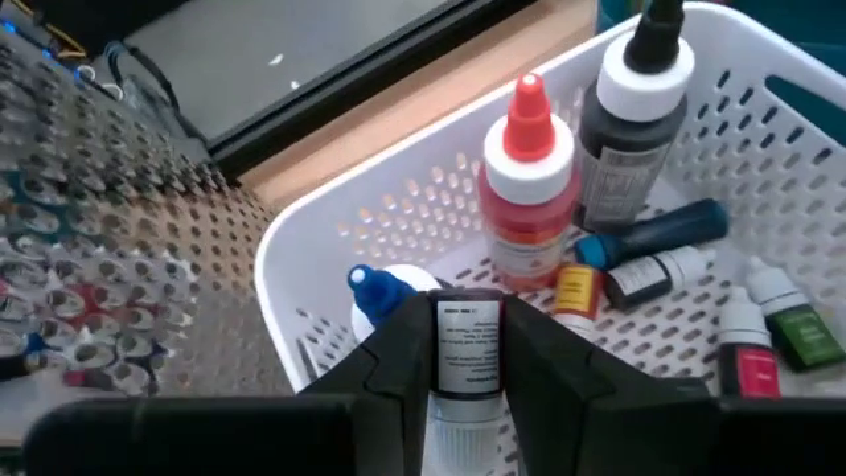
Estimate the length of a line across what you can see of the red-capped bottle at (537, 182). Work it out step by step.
Actual size ≈ 3.3 cm
Endpoints: (479, 182), (578, 182)
Apparent size = 578 − 479 = 99 px
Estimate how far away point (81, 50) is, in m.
1.722
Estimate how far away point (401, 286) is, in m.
0.104
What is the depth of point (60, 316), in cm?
10.2
